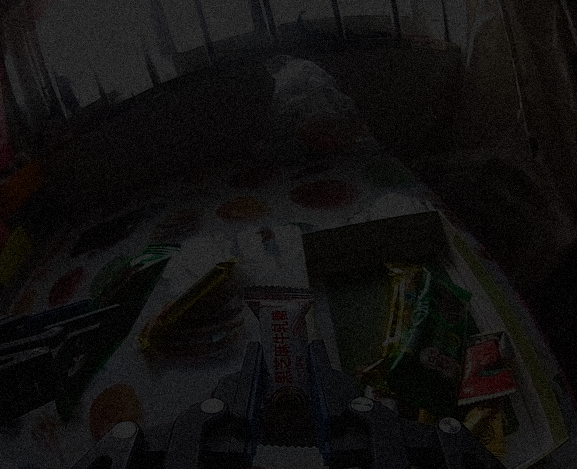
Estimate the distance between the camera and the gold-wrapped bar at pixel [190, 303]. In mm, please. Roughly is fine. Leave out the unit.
265
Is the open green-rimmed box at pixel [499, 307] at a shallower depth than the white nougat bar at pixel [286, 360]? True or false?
False.
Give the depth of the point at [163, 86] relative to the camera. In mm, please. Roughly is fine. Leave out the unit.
549
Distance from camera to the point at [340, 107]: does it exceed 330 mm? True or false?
True.
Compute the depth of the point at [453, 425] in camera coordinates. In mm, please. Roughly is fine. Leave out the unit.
56
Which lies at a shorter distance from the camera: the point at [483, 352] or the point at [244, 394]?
point at [244, 394]
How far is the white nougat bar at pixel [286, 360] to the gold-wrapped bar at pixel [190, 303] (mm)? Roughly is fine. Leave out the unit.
188
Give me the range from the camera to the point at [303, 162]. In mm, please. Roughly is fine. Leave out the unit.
530
